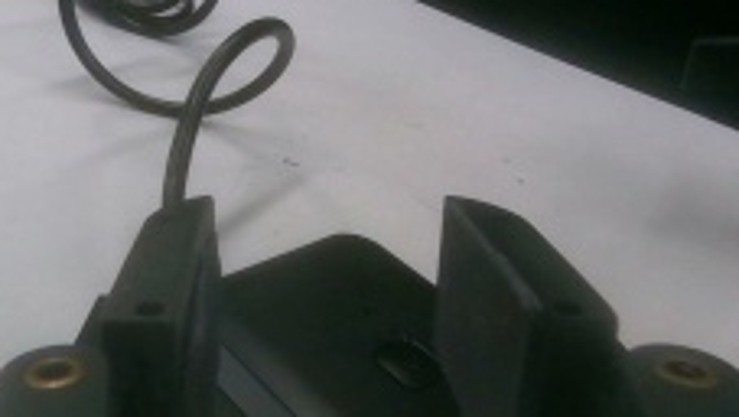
Of the spot at x=73, y=102 and the cube @ x=336, y=324, the more remote from the camera is the spot at x=73, y=102.
From the camera's viewpoint, the closer of the spot at x=105, y=356 and the spot at x=79, y=11 is the spot at x=105, y=356.
A straight line from the spot at x=642, y=330 to the cube @ x=336, y=324 would be 0.187 meters long.
The depth of the spot at x=642, y=330 is 0.301 meters.
The estimated depth of the spot at x=431, y=200 from the camera is 0.336 meters.
